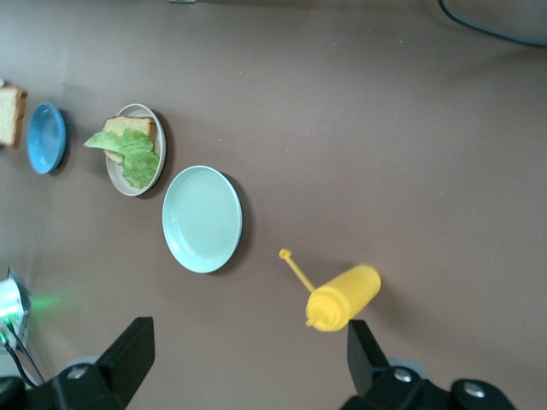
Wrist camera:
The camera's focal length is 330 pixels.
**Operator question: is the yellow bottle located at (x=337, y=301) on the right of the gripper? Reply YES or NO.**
YES.

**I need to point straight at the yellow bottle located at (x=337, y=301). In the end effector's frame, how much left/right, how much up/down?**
Right by 7.5 centimeters, down by 5.6 centimeters.

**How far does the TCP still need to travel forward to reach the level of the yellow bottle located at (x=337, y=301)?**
Around 16.5 centimeters.

